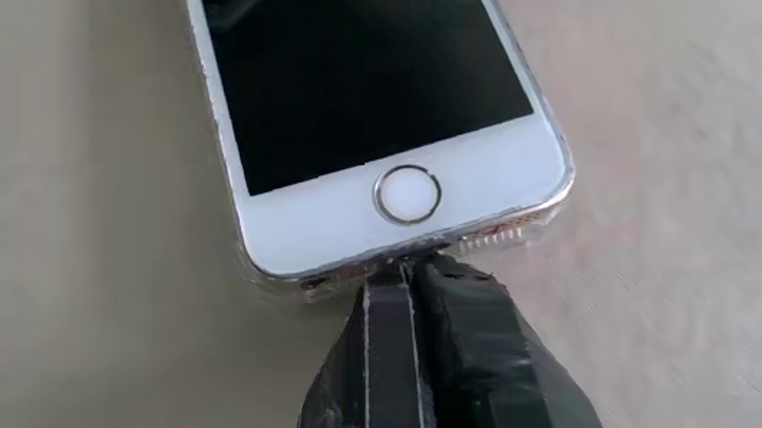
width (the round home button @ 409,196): 0.4 in
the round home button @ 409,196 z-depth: 3.7 in
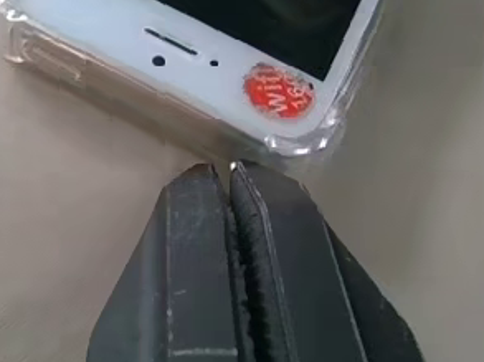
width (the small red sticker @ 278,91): 0.5 in
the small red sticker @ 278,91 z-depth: 4.2 in
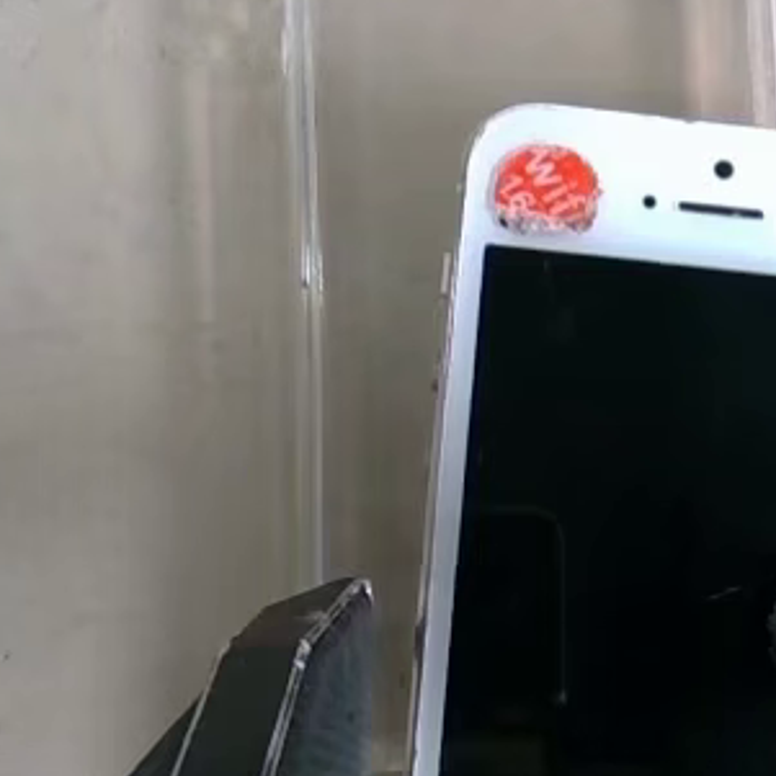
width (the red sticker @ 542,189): 0.4 in
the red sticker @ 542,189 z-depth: 4.1 in
